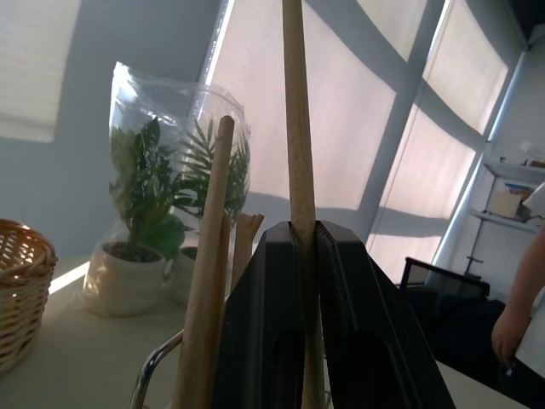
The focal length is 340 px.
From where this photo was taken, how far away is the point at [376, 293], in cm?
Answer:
About 6.4 cm
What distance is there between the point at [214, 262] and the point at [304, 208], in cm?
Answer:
About 3.4 cm
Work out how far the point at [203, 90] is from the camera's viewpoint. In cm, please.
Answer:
About 49.2 cm
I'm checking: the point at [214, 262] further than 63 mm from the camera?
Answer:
Yes
